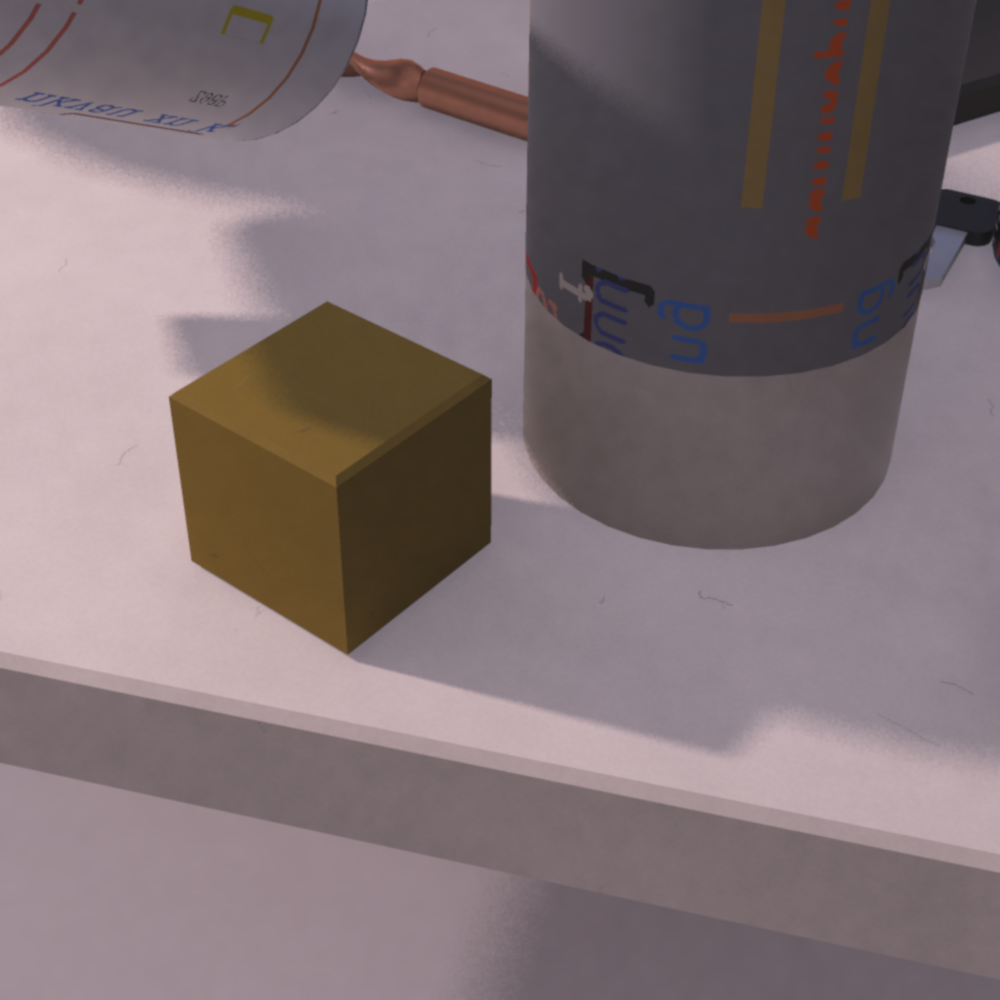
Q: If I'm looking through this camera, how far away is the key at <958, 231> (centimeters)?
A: 41.8 cm
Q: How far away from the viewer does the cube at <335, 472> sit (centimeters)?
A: 28.3 cm
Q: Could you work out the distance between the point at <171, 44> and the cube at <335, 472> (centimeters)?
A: 9.2 cm
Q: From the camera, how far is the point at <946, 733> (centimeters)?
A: 29.3 cm
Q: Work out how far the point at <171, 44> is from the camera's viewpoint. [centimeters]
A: 31.8 cm
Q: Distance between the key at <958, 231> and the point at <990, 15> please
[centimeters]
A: 11.2 cm
